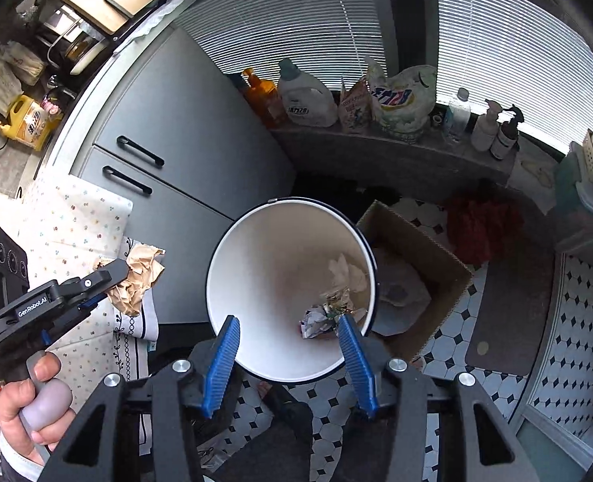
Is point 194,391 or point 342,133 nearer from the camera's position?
point 194,391

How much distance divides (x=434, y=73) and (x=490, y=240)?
56.2cm

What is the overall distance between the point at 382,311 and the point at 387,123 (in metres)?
0.577

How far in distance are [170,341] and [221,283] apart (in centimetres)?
36.4

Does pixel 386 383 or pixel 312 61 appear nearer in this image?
pixel 386 383

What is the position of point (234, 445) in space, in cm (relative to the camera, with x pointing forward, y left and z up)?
(90.5, 31.1, -104.4)

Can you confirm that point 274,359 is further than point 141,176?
No

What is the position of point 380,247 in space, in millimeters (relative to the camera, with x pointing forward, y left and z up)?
(787, -279, -21)

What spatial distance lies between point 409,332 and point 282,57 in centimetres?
87.8

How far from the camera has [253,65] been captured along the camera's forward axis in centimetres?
59.7

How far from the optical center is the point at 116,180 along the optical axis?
35.3 cm

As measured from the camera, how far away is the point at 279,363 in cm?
32.5

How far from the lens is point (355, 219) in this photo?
97.9cm

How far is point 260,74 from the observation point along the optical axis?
0.631 metres

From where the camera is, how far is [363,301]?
1.508 ft

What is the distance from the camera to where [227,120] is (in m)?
0.579

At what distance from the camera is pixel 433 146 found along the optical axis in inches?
22.93

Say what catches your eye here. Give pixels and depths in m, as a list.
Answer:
- cardboard box [440,257]: 0.503 m
- white bin [248,238]: 0.373 m
